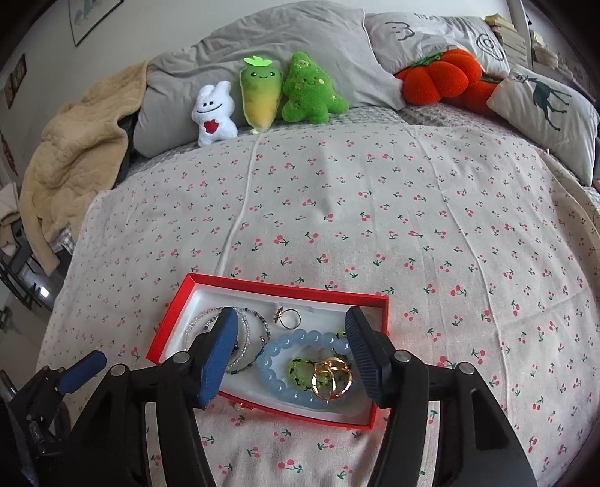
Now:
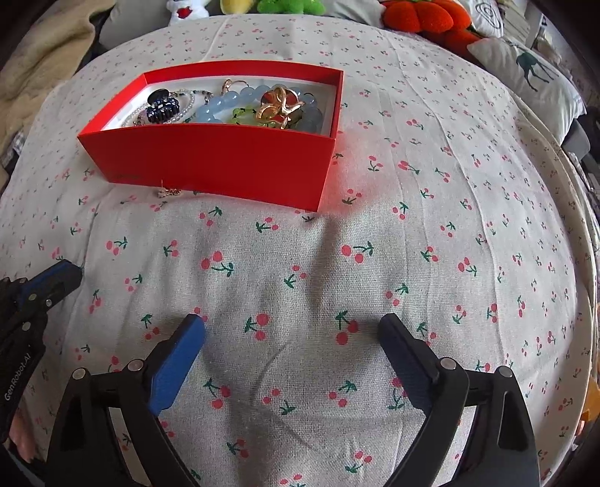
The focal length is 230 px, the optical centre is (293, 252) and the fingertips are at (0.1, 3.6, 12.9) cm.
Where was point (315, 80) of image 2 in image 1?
[362, 306]
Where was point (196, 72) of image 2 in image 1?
[244, 287]
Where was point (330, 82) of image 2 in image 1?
[377, 305]
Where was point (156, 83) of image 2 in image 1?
[204, 285]
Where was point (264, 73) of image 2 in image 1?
[312, 299]
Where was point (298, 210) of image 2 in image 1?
[349, 428]
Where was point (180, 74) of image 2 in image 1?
[229, 285]
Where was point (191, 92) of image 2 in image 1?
[244, 315]
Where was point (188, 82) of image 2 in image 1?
[239, 297]
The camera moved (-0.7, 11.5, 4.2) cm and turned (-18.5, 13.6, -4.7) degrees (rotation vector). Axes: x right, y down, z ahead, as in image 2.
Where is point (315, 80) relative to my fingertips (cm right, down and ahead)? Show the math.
Match in image 1: (362, 306)
Lens distortion: too large to triangulate
Depth by eye ≈ 13.7 cm
Right of the camera ≈ 1.6 cm
Down from the camera ≈ -12.9 cm
From the fingertips = (right, down, depth) - fingertips = (1.6, -12.9, 13.7) - (0.1, 3.6, 12.9) = (1.5, -16.5, 0.8) cm
Between the fingers? no
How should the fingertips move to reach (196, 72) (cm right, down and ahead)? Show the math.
Match in image 1: (244, 287)
Lens distortion: too large to triangulate
Depth by eye ≈ 13.7 cm
Right of the camera ≈ -8.2 cm
Down from the camera ≈ -15.2 cm
From the fingertips = (right, down, depth) - fingertips = (-8.2, -15.2, 13.7) - (0.1, 3.6, 12.9) = (-8.3, -18.8, 0.8) cm
Between the fingers? no
